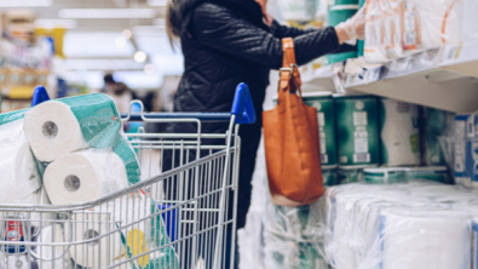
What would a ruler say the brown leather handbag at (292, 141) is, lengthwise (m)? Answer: The span of the brown leather handbag at (292, 141) along its longest direction is 0.47 meters.
